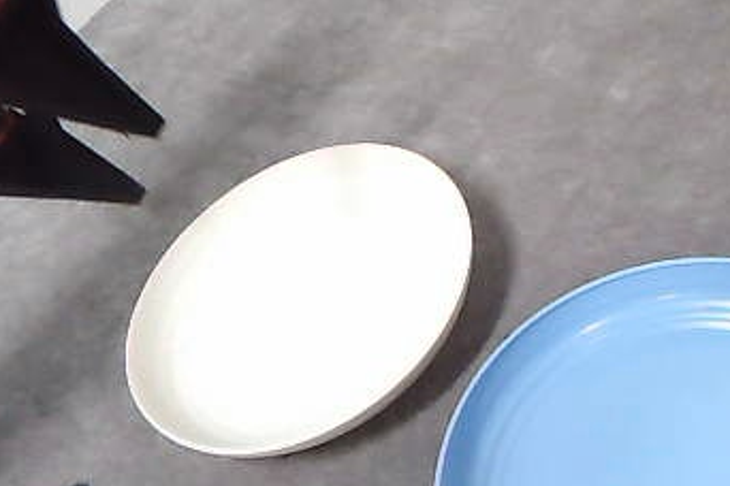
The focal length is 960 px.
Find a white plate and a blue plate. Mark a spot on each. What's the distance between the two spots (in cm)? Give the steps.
White plate: pixel (310, 295), depth ≈ 52.4 cm
Blue plate: pixel (637, 446), depth ≈ 39.4 cm
Offset in the image plane ≈ 16.5 cm
Depth offset = 52.4 − 39.4 = 13.0 cm
Total distance = √(offset in the image plane² + depth offset²) = √(16.5² + 13.0²) = 21.0 cm
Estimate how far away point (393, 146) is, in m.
0.580
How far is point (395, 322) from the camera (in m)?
0.480
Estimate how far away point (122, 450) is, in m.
0.508
